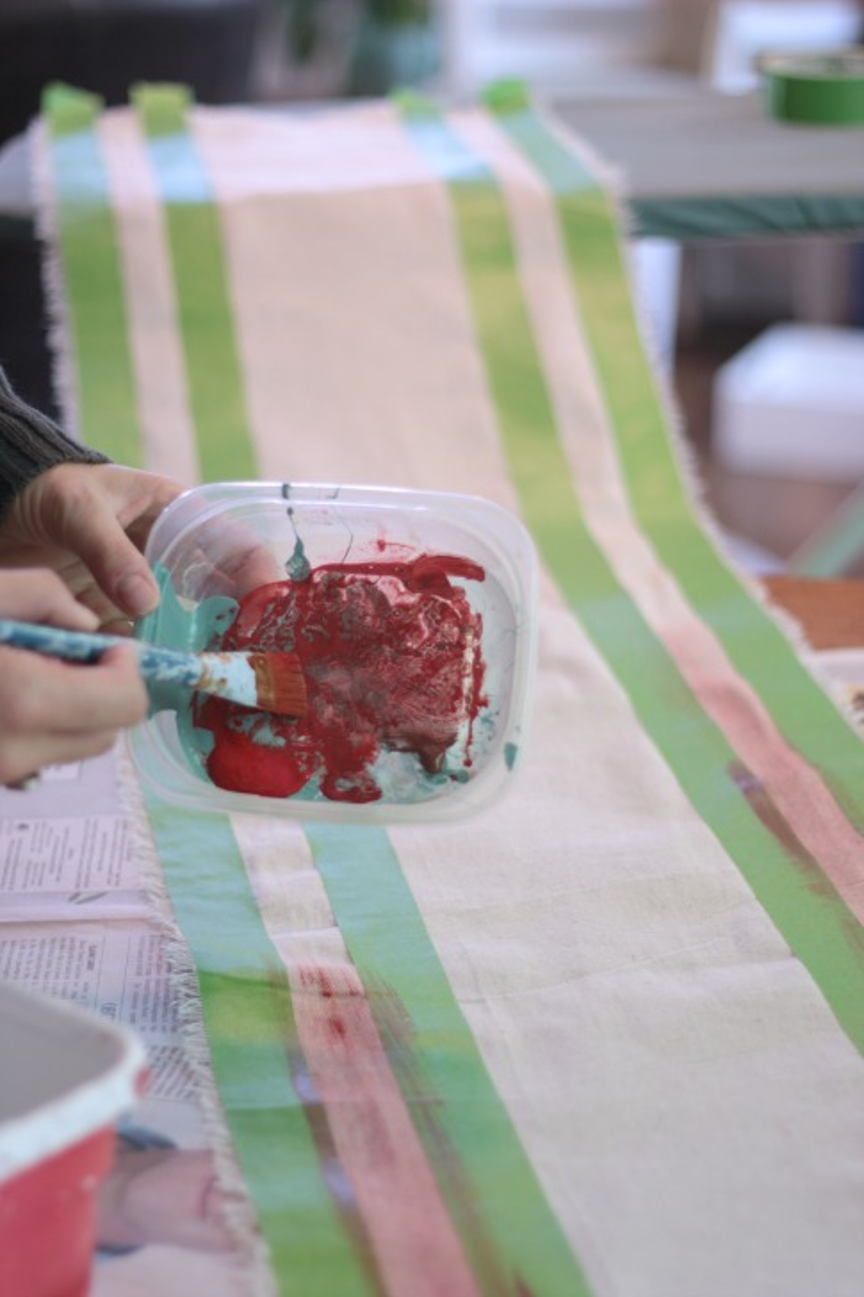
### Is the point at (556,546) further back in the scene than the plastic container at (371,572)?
Yes

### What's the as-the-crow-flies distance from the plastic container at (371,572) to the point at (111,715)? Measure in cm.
19.8 cm

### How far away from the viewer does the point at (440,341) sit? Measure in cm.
136.8 cm

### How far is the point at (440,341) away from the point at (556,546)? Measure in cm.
14.9 cm

